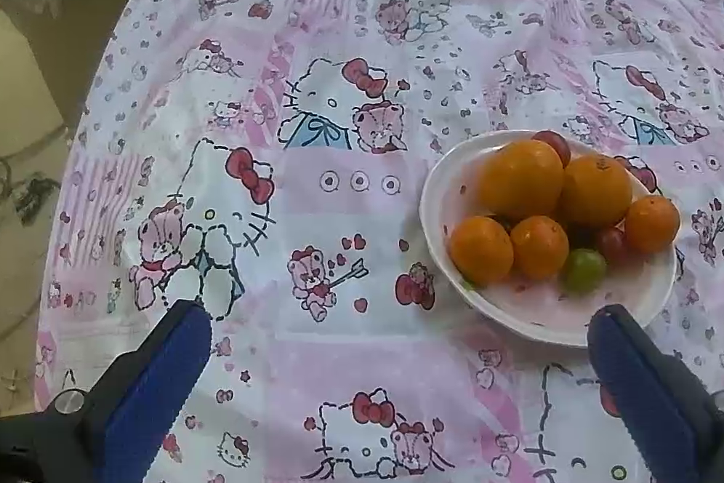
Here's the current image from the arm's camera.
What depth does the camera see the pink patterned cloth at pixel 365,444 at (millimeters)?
205 mm
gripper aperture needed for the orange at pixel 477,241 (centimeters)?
4.0 cm
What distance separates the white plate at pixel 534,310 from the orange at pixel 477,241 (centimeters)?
6.2 cm
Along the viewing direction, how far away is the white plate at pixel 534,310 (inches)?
10.9 in
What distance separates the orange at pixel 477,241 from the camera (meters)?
0.275 m
